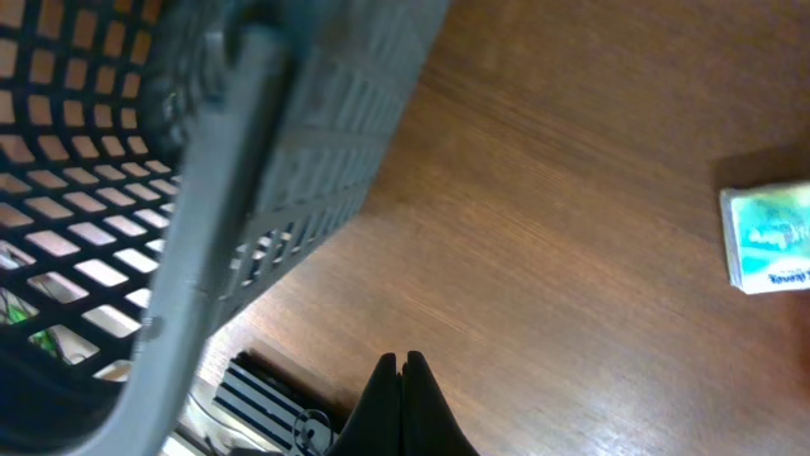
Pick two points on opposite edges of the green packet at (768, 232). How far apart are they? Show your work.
True size ≈ 7.5 cm
Edges: (764, 187), (774, 290)
Apparent size = sqrt((774 - 764)^2 + (290 - 187)^2) = 103 px
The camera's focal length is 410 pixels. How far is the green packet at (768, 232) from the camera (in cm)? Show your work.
Distance from the camera = focal length * true size / apparent size = 410 * 7.5 / 103 = 29.9 cm
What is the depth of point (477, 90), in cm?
34.3
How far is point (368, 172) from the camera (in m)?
0.315
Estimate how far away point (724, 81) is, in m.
0.301
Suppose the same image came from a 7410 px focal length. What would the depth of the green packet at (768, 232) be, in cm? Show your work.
Distance from the camera = focal length * true size / apparent size = 7410 * 7.5 / 103 = 539.6 cm
